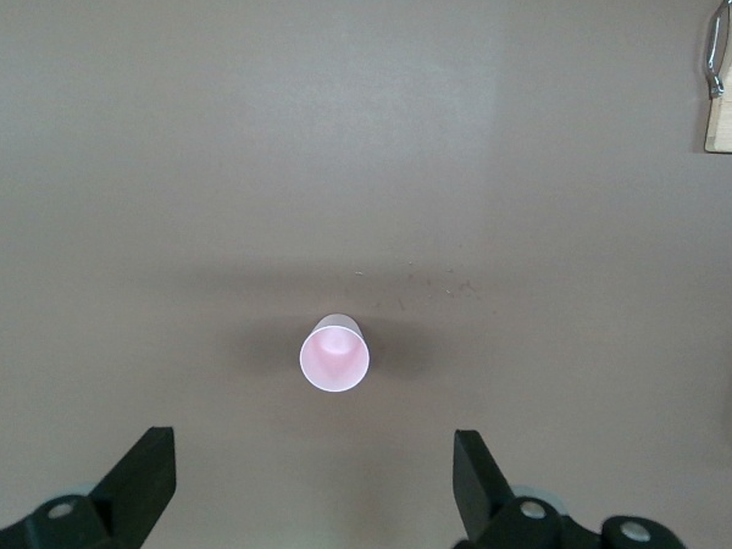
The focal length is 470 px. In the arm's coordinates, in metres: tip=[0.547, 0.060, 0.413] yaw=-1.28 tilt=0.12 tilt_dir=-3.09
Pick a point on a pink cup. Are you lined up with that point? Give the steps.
Pink cup: pixel (333, 354)
Where the gripper would land: (347, 241)
Error right in the image: about -0.020 m
Error up in the image: about -0.137 m
Image right, in the arm's axes = (cos(yaw), sin(yaw)) = (cos(-1.28), sin(-1.28)) = (0.287, -0.958)
Image up, in the arm's axes = (-sin(yaw), cos(yaw)) = (0.958, 0.287)
Move = error right * image right + error up * image up = -0.020 * (0.287, -0.958) + (-0.137) * (0.958, 0.287) = (-0.137, -0.020) m
Goal = tip + move = (0.547, 0.060) + (-0.137, -0.020) = (0.410, 0.040) m
Length of the move = sqrt((-0.137)^2 + (-0.020)^2) = 0.138 m
Lined up (within 0.02 m)? 0.138 >= 0.02, so no
